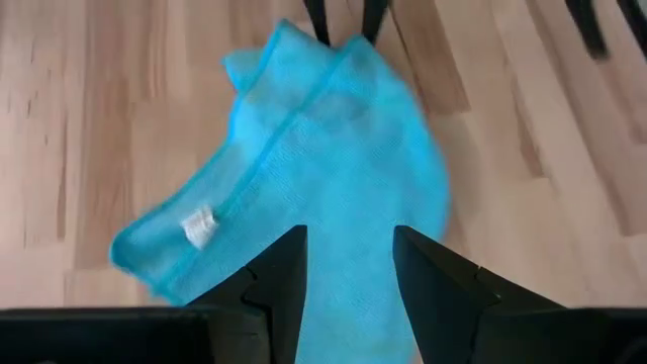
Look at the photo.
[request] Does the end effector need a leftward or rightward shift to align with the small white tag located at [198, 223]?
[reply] left
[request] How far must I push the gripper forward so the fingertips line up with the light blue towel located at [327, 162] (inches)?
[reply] ~4.9 inches
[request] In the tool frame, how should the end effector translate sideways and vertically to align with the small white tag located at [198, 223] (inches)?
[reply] left by 3.6 inches / down by 1.6 inches
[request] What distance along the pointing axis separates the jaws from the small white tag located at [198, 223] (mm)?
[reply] ~92 millimeters
